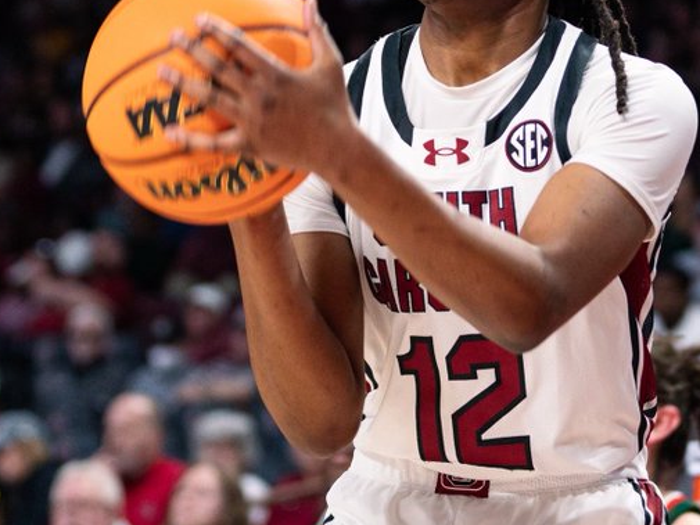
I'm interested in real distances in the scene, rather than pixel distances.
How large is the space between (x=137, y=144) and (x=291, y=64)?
0.21 m

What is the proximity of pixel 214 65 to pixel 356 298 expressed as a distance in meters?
0.73

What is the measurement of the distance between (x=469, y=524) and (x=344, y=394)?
0.79 ft

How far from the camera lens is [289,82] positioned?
2.06 meters

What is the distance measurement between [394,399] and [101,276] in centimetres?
998

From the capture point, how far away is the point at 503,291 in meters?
2.22

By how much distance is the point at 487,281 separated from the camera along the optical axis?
2.21m

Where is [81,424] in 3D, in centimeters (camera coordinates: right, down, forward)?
(-147, 88, 1083)

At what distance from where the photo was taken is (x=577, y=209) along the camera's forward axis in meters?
2.40

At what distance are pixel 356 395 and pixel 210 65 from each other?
76cm

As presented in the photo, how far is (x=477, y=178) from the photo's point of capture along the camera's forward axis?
2610 millimetres

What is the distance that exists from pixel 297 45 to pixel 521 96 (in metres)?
0.51

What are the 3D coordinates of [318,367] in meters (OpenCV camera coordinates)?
(-0.04, 0.14, 2.62)

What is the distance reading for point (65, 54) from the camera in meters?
16.9

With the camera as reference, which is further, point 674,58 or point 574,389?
point 674,58

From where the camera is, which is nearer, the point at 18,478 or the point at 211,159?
the point at 211,159

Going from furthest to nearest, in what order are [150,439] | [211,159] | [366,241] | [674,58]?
[674,58] > [150,439] > [366,241] > [211,159]

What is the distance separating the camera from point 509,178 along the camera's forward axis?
2594mm

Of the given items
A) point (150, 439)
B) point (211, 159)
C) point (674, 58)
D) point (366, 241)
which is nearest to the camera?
point (211, 159)

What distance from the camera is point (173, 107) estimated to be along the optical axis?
221cm

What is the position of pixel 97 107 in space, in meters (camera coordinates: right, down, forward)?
(-0.30, -0.19, 2.36)

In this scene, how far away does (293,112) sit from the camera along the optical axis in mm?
2057

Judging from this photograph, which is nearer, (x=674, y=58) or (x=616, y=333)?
(x=616, y=333)
